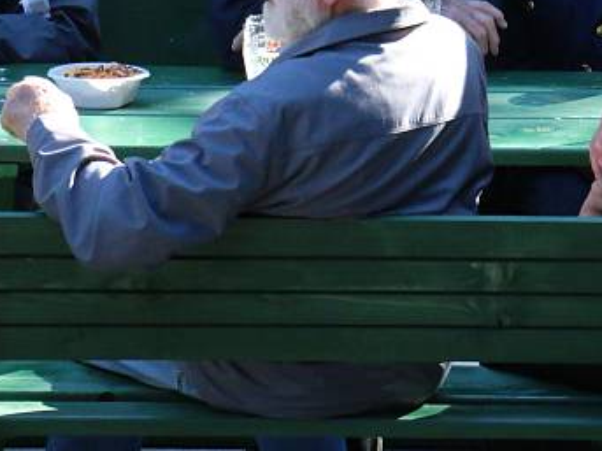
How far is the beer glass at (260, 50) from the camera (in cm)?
921.9
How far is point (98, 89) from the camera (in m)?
9.23
